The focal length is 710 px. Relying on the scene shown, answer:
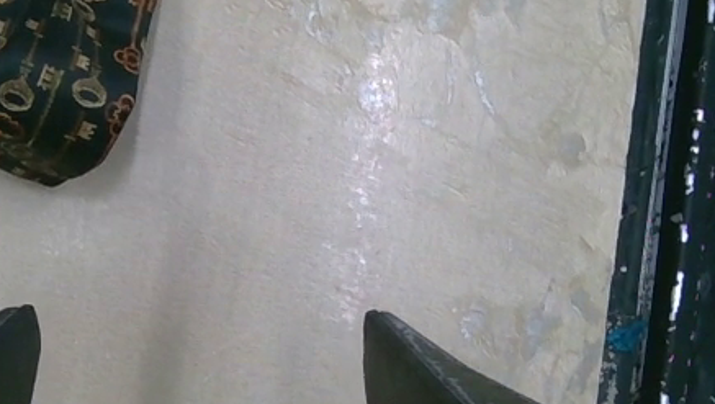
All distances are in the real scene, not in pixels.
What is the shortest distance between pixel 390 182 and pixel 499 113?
0.051 m

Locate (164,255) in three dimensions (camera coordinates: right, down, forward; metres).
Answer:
(-0.064, 0.018, 0.226)

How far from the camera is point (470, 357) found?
0.259m

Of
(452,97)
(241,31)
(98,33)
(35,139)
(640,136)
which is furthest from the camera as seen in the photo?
(640,136)

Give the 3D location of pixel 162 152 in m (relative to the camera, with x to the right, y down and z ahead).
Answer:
(-0.065, -0.016, 0.229)

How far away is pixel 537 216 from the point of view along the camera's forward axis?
27.3 cm

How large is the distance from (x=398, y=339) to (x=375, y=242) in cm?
12.6

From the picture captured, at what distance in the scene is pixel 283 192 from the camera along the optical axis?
0.793ft

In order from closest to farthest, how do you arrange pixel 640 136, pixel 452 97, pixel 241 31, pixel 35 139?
pixel 35 139 → pixel 241 31 → pixel 452 97 → pixel 640 136

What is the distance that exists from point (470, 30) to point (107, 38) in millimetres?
134

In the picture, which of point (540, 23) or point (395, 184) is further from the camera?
point (540, 23)

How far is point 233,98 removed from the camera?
0.239m

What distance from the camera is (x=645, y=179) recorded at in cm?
28.9

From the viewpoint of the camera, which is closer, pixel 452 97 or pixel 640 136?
pixel 452 97

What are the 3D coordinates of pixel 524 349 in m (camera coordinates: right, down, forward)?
(0.058, 0.053, 0.266)

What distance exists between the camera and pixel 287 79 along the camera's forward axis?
24.6cm

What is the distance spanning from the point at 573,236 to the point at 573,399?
2.33 inches

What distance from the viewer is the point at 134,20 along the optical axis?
204 mm

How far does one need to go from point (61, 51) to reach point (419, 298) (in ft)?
0.476

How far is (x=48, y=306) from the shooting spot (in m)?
0.212

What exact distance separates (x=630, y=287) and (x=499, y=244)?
2.15 inches

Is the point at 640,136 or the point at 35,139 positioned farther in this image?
the point at 640,136

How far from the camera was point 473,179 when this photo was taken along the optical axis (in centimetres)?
26.6
